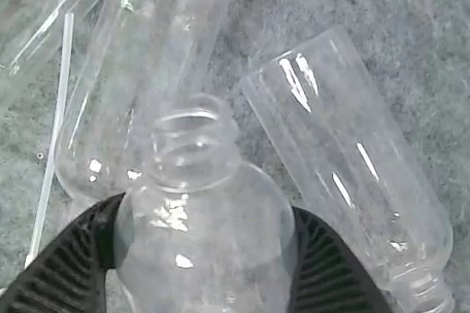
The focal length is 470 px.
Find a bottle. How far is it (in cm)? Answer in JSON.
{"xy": [205, 243], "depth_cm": 12.6}
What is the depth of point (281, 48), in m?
0.191
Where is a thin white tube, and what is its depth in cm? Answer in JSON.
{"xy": [68, 27], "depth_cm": 18.9}
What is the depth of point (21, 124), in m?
0.190
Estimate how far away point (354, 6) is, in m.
0.192
